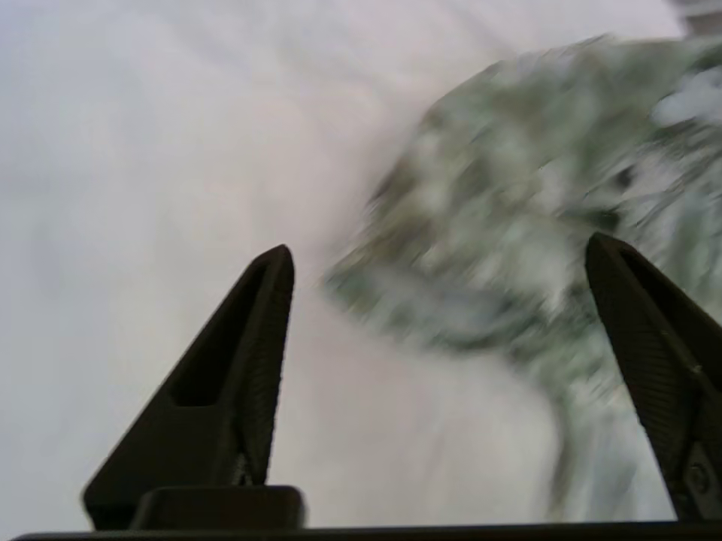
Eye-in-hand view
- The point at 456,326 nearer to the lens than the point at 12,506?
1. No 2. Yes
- 1.
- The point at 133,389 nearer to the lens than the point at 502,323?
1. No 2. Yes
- 2.
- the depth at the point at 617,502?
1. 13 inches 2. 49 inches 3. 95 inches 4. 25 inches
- 1.
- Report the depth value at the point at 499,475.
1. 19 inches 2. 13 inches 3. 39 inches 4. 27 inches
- 2.
